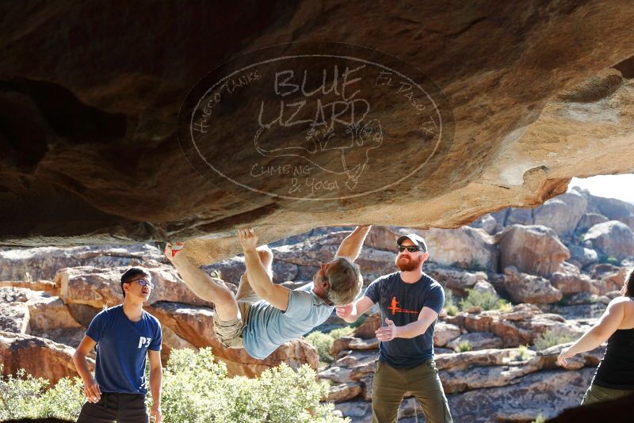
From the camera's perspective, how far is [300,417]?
8977mm

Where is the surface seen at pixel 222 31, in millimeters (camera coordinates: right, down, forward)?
(-373, -710, 2373)

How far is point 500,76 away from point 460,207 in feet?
9.94

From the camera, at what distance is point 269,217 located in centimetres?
353

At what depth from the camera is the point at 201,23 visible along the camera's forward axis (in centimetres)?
236

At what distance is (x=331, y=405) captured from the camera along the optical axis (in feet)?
32.3

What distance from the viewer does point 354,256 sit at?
505 centimetres

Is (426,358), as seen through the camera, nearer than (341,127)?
No

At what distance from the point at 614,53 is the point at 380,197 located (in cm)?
142

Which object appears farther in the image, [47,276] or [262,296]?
[47,276]

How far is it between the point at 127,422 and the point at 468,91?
3.51 meters

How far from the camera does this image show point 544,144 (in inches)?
171

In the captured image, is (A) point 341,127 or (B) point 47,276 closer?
(A) point 341,127

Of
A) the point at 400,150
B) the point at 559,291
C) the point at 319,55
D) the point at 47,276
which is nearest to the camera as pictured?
the point at 319,55

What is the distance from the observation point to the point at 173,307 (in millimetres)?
14367

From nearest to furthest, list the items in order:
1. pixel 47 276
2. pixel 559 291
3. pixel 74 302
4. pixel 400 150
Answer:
pixel 400 150 < pixel 74 302 < pixel 47 276 < pixel 559 291

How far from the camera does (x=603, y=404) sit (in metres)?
1.63

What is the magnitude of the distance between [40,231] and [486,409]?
14.0 m

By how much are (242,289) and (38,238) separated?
64.7 inches

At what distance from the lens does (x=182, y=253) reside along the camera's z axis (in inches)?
158

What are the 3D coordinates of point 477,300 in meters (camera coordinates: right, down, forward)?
(6.94, 3.85, 26.03)

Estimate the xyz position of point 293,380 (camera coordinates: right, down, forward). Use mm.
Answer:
(-375, 2717, 9672)

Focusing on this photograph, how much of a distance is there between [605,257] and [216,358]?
29413 millimetres
